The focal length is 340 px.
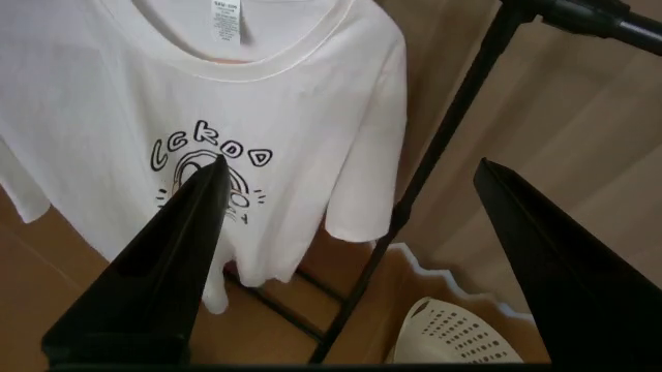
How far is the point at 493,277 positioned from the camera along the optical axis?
1.29 m

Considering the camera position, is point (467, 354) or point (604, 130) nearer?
point (604, 130)

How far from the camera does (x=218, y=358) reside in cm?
108.7

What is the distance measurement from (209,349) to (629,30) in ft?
4.12

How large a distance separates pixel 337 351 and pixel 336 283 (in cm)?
24.3

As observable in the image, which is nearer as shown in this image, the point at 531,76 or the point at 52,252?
the point at 531,76

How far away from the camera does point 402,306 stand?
4.342ft

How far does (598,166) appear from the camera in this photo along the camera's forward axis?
766 mm

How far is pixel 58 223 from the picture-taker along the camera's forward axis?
48.83 inches

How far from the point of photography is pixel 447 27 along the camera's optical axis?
2.145 feet

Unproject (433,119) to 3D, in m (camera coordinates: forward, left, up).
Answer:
(0.857, -0.267, 0.175)

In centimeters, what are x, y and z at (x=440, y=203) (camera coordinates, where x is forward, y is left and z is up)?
(112.8, -37.2, -5.2)

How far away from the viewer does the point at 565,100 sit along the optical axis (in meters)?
0.68

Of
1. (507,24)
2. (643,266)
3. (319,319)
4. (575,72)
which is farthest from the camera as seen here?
(319,319)

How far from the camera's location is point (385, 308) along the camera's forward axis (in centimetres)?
130.9

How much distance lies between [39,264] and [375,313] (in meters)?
1.23

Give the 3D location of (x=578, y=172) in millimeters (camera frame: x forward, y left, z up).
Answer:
(799, -601, 38)

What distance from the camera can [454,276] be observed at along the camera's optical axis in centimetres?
141.1

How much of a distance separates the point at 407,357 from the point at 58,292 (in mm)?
1200

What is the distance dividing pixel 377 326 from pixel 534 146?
836 mm

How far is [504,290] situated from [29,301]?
1704mm

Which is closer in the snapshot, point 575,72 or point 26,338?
point 575,72

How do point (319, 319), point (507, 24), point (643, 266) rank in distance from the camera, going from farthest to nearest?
point (319, 319), point (643, 266), point (507, 24)
